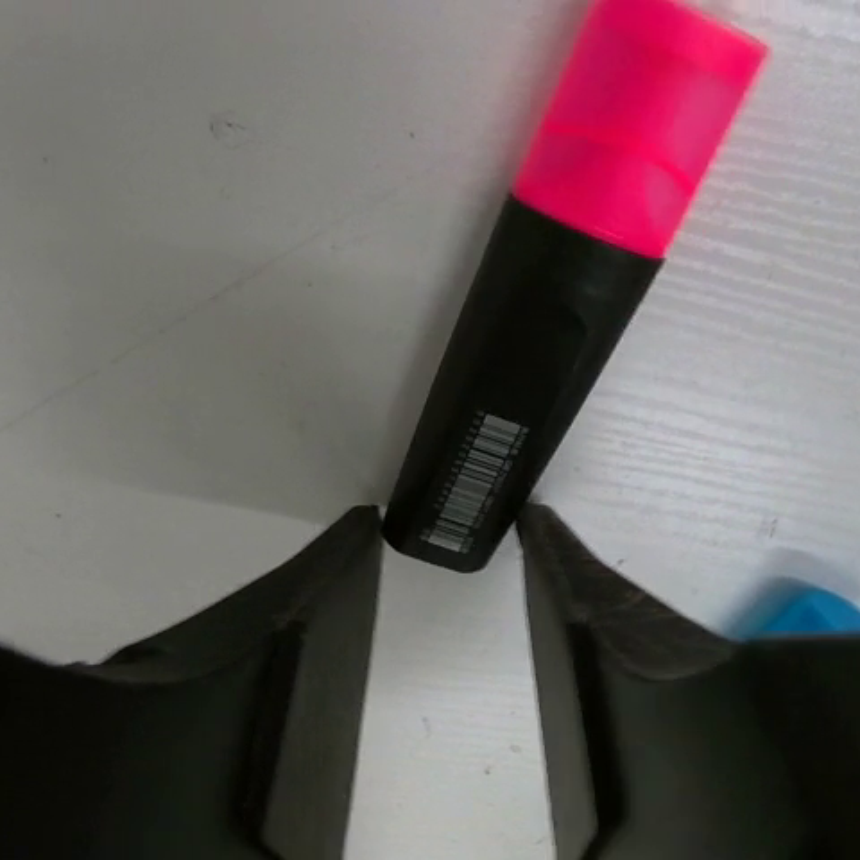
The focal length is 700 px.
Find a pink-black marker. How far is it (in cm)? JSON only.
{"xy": [658, 76], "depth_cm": 9.6}
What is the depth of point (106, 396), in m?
0.134
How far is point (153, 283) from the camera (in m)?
0.123
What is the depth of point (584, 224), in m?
0.106
